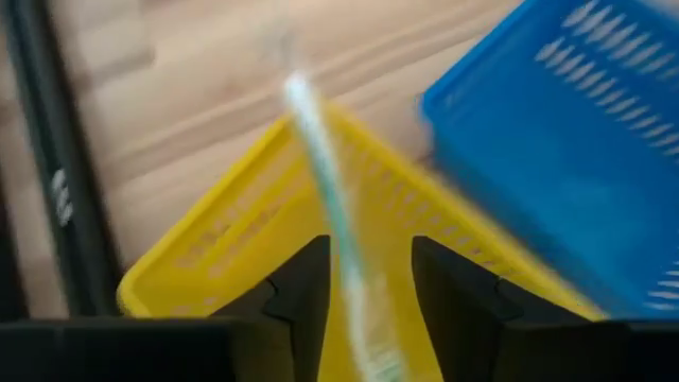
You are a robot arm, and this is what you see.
> Say how the jaws should travel, in their own frame, to arrive at the blue basket at column 574, row 138.
About 5 in right, 1 in up and 4 in forward.
> What is the Euclidean distance from the gripper fingertips to the yellow basket at column 212, row 249?
4 in away.
